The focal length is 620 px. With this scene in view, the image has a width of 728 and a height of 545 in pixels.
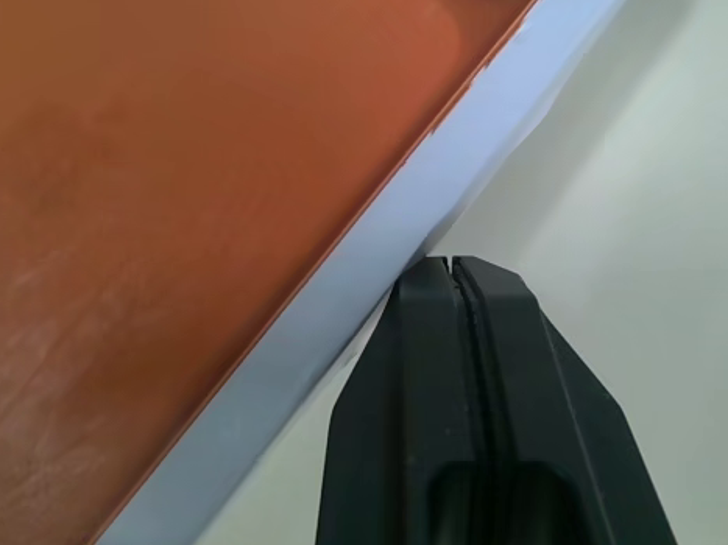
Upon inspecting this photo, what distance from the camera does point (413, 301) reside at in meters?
0.079

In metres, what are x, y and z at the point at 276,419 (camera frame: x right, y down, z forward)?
(-0.011, 0.019, 0.083)

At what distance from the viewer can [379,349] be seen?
7.5cm

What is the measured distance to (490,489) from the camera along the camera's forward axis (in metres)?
0.061

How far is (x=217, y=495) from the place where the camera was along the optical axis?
0.080 metres

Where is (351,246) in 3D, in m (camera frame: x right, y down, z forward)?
(-0.002, -0.004, 0.085)

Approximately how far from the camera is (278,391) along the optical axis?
0.083 metres

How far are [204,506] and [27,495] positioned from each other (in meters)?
0.022

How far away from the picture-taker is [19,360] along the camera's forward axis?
0.083 meters

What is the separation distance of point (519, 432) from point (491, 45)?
0.060 metres

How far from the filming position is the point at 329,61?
9.2 centimetres

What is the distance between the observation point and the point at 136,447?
3.25 inches

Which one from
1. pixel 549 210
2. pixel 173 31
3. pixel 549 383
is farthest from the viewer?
pixel 549 210

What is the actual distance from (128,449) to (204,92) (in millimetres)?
51

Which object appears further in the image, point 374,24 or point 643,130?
point 643,130

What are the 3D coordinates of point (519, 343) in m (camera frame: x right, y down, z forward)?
(0.018, 0.008, 0.069)

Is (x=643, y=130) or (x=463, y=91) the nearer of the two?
(x=463, y=91)

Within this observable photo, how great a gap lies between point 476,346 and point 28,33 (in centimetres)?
7.8

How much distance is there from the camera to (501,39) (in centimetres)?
8.9

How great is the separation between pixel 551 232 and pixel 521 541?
9.7 centimetres

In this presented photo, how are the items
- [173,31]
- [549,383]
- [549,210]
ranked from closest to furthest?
[549,383] < [173,31] < [549,210]

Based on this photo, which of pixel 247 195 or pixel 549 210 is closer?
pixel 247 195

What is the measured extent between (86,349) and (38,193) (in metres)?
0.023
